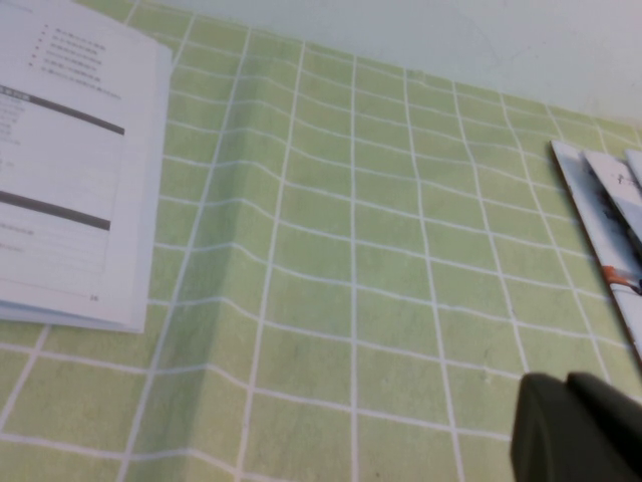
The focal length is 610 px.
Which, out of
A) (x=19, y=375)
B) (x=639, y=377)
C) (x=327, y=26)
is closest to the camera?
(x=19, y=375)

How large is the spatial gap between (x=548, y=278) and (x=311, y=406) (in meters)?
0.20

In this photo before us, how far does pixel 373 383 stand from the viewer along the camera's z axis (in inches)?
12.14

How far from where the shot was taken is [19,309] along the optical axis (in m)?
0.28

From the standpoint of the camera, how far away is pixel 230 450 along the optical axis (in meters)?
0.26

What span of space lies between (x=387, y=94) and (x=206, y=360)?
325 mm

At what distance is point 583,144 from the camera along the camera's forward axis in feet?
1.85

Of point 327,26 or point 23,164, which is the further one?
point 327,26

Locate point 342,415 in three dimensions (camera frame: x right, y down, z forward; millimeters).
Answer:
(11, 76, 290)

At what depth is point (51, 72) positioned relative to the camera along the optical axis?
1.292 ft

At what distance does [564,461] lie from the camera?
85mm

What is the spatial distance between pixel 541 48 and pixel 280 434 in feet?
1.50

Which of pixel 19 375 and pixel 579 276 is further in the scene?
pixel 579 276

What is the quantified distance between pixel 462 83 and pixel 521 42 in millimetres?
61

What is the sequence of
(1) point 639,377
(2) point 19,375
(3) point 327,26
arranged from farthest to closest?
(3) point 327,26 → (1) point 639,377 → (2) point 19,375

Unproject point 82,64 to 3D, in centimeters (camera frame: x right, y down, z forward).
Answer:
(-16.0, -12.8, 41.5)

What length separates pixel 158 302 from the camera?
1.000 feet

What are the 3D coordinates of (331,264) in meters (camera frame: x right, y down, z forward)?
(0.007, 0.006, 0.360)

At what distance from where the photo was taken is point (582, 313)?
39.2 cm

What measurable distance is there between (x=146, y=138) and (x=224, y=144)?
0.05 m

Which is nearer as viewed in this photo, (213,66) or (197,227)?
(197,227)

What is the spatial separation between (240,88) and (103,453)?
0.30m

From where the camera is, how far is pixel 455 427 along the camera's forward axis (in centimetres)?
30.4
